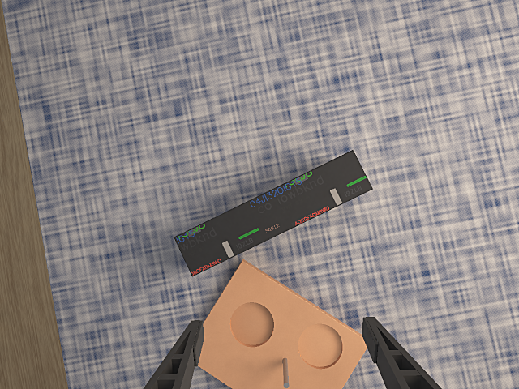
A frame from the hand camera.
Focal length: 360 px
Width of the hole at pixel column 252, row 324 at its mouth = 39mm
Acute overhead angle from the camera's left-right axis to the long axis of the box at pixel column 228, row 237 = 26 deg
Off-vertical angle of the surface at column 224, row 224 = 90 deg
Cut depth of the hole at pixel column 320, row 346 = 4mm
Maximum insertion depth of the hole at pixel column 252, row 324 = 6mm
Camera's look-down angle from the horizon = 86 deg
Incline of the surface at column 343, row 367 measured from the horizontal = 0 deg
